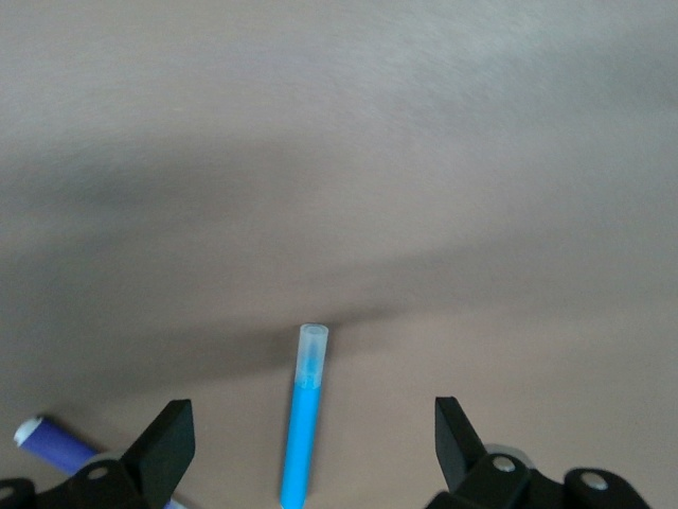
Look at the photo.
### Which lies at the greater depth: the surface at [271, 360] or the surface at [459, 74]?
Of the surface at [271, 360] and the surface at [459, 74], the one farther from the camera is the surface at [271, 360].

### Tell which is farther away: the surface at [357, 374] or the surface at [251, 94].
Checking the surface at [357, 374] against the surface at [251, 94], the farther from the camera turns out to be the surface at [357, 374].

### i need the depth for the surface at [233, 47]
The distance between the lens and the surface at [233, 47] is 7.1 in.

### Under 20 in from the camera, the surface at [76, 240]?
yes

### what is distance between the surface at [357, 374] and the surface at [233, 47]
In the real scene, the surface at [357, 374] and the surface at [233, 47] are separated by 7.2 in, point to point.

